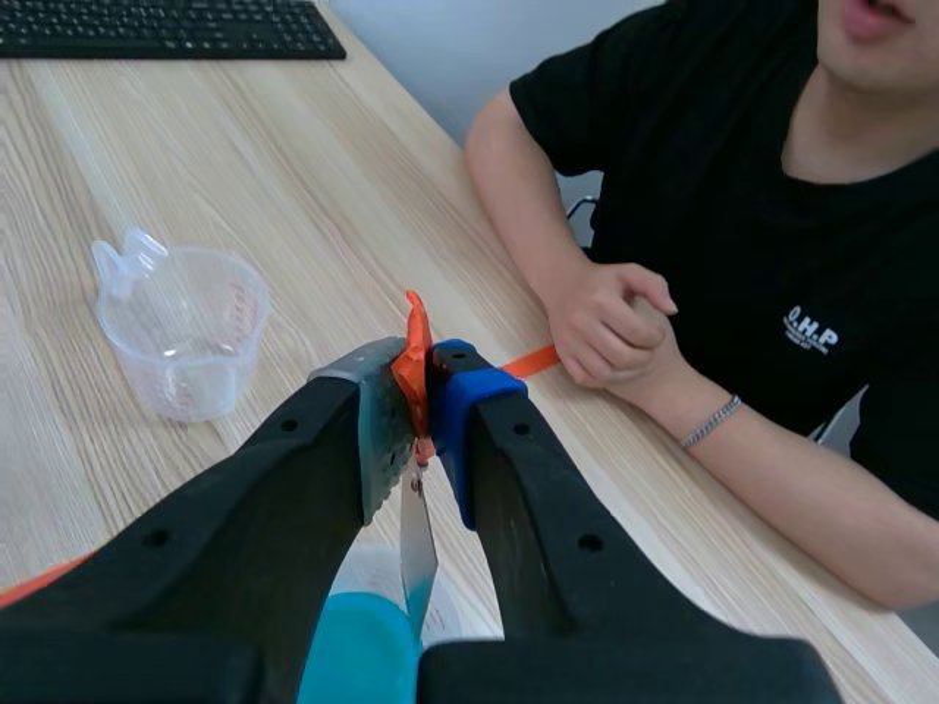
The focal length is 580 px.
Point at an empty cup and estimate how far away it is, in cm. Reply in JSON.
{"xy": [181, 330], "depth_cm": 40.4}
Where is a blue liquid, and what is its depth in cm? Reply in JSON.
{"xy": [360, 651], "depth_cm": 32.0}
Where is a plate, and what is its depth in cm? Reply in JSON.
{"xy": [373, 569], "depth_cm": 36.7}
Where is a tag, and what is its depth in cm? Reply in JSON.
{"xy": [414, 371], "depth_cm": 11.9}
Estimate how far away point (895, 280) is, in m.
0.461
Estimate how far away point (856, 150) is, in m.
0.450
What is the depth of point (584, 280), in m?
0.502
